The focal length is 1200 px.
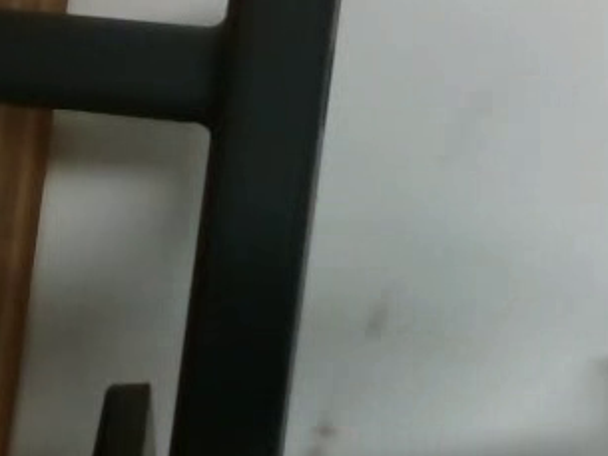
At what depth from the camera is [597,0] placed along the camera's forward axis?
0.219 m

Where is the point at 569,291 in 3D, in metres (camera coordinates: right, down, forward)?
(0.046, 0.011, 0.216)

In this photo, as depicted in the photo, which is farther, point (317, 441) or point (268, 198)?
point (317, 441)

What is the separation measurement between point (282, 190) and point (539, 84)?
0.223ft

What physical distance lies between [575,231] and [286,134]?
0.069 m

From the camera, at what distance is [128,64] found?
0.173 metres

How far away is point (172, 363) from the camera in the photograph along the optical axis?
21.5cm

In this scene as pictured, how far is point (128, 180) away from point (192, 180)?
12mm

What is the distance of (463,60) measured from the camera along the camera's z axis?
0.219 meters

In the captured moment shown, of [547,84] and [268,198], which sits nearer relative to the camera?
[268,198]

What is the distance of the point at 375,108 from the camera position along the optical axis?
0.219 m

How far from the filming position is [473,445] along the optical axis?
216mm

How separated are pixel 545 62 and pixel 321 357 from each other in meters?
0.066

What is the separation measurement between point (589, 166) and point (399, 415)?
5.5 centimetres

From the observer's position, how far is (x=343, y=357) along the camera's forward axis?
0.218 m

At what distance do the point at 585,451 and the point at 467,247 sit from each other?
0.134ft

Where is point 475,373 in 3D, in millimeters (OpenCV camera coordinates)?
(30, 26, 216)

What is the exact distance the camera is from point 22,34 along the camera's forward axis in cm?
17.0

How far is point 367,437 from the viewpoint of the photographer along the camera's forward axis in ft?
0.711

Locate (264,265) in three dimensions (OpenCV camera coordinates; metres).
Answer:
(-0.006, 0.005, 0.171)
